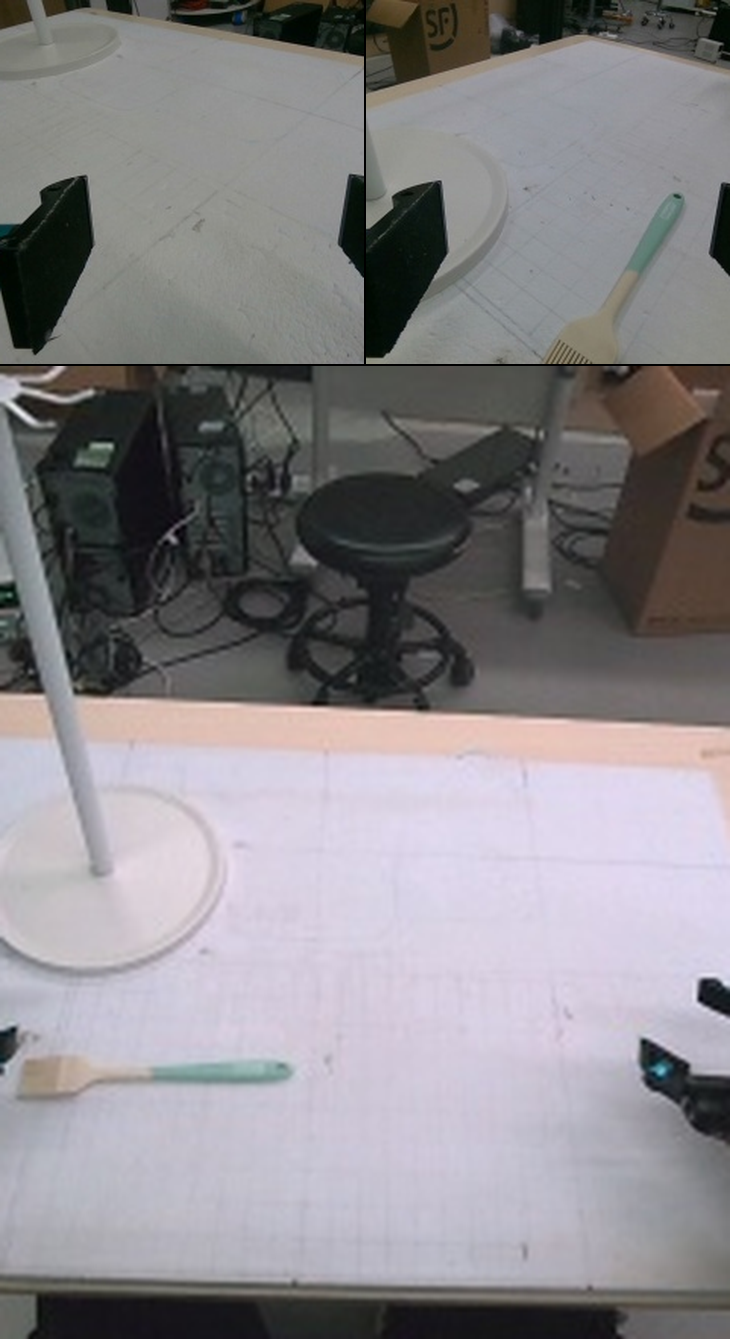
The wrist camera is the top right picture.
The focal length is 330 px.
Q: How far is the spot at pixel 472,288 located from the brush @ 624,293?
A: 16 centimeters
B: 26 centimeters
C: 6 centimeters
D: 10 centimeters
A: D
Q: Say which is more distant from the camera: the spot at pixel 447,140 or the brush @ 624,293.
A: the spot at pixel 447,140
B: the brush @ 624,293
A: A
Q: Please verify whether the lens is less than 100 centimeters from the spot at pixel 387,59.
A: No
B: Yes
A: A
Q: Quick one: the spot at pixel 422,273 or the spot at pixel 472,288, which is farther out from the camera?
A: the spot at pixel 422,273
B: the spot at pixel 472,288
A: B
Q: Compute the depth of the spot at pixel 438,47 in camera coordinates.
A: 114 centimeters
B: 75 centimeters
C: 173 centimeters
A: C
